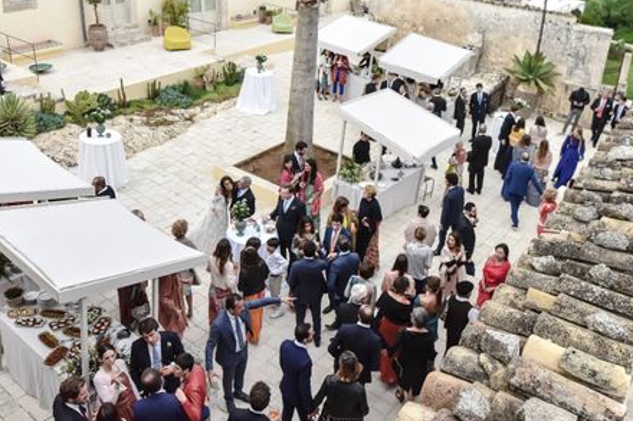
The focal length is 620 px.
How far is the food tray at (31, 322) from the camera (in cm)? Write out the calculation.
Opposite edges: (14, 322), (45, 320)
Physical span ≈ 35.1 cm
Span in pixels = sqrt((45 - 14)^2 + (322 - 320)^2) = 31 px
Depth = focal length * physical span / span in pixels = 620 * 35.1 / 31 = 702.0 cm
